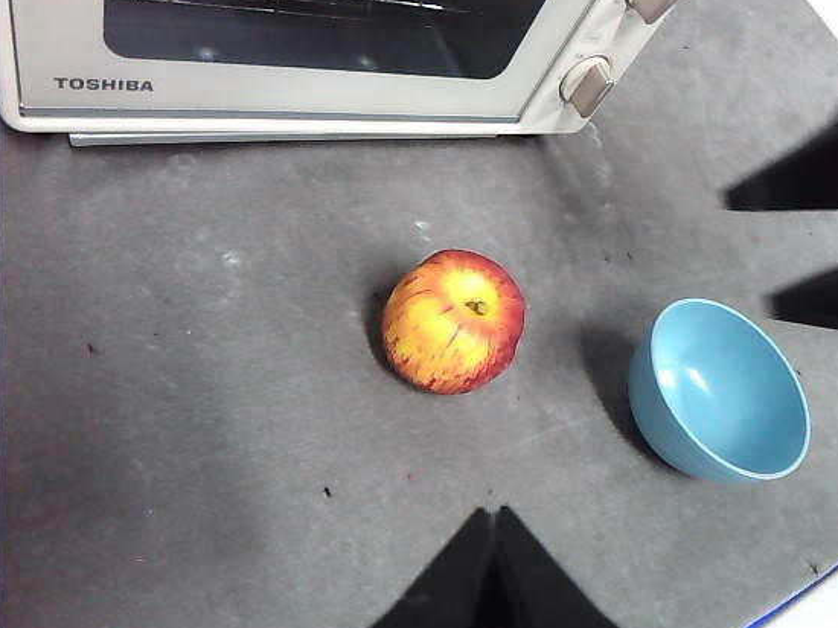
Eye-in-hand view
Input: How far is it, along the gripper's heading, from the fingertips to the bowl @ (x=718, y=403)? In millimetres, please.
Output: 336 mm
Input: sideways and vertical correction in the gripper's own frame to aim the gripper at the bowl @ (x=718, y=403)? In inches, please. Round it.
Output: Right: 6 in, down: 5 in
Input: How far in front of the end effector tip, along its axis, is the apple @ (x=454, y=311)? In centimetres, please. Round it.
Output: 23 cm
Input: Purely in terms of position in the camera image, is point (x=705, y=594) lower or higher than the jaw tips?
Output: Lower
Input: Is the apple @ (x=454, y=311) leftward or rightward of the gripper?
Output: Left
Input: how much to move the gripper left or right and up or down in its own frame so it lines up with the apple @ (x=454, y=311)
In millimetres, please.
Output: Left: 21 mm, down: 28 mm
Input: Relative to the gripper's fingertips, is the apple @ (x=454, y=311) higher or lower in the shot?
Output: Higher
